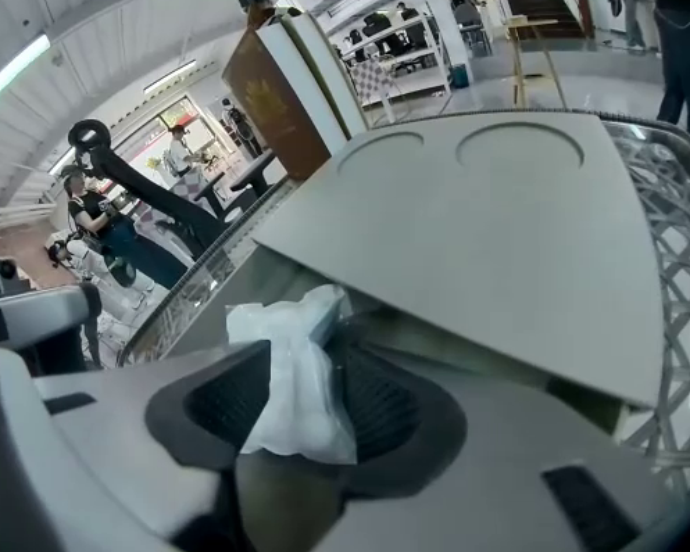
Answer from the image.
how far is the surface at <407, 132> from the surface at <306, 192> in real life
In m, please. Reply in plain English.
About 0.112 m.
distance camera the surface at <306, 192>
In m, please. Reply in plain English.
It's 0.178 m away.
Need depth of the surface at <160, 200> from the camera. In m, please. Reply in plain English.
Approximately 0.468 m.
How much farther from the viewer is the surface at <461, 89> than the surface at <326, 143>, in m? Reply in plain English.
Roughly 1.708 m farther from the camera.
